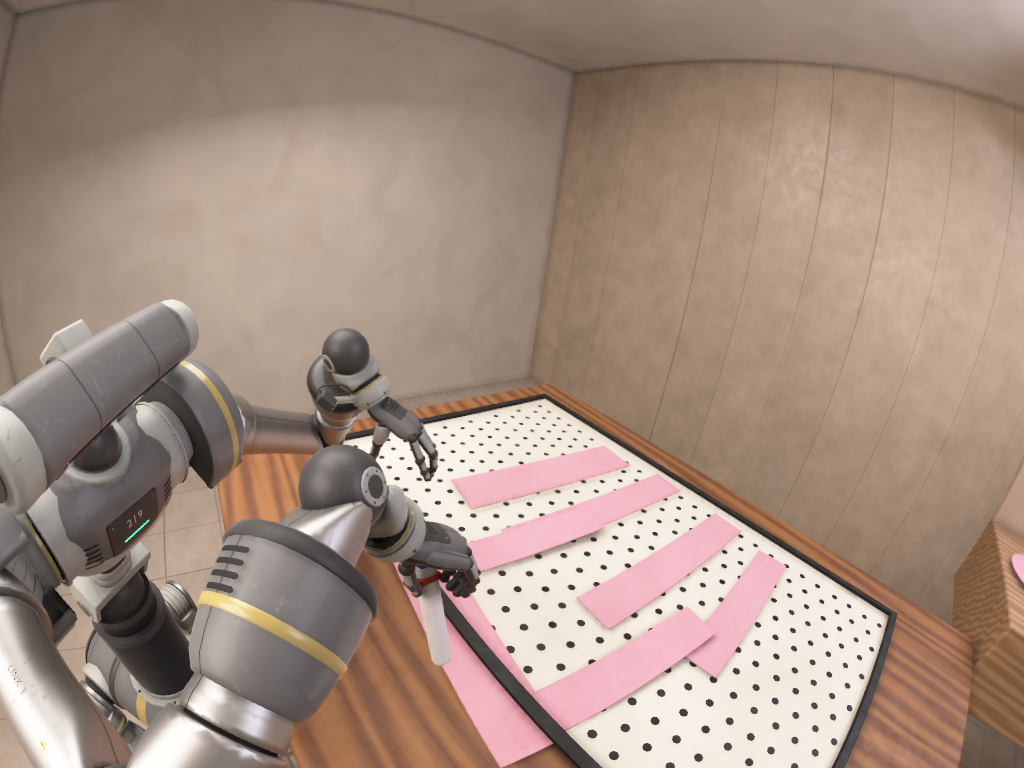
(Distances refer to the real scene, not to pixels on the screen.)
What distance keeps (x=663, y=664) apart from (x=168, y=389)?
909 millimetres

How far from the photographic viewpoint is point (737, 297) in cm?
227.8

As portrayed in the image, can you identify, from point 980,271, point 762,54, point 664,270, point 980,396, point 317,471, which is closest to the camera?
point 317,471

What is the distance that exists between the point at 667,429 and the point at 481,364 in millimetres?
1551

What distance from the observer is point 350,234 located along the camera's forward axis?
2.462 metres

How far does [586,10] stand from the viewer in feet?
5.733

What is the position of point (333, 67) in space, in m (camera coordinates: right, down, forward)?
(-1.036, -1.837, 1.923)

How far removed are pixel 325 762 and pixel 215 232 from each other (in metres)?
2.480

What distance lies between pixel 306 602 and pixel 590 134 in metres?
3.434

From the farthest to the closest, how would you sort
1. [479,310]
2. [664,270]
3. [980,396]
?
[479,310] → [664,270] → [980,396]

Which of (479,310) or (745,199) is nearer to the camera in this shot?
(745,199)

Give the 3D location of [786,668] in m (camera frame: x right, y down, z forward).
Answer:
(0.559, 0.579, 0.632)

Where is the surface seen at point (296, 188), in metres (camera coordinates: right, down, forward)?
(-1.243, -1.128, 2.136)

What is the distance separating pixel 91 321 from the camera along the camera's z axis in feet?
5.302

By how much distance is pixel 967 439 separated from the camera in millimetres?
1277

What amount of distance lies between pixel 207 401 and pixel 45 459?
29.0 cm

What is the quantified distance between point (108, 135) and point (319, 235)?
1.464 metres

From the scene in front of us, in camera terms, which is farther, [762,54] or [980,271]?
[762,54]

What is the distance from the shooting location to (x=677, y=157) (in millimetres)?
2394

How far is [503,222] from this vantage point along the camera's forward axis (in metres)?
3.107

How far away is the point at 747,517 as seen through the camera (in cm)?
112.6

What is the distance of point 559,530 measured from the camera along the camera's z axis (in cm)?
98.9

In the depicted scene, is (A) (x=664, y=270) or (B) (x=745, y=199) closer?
(B) (x=745, y=199)
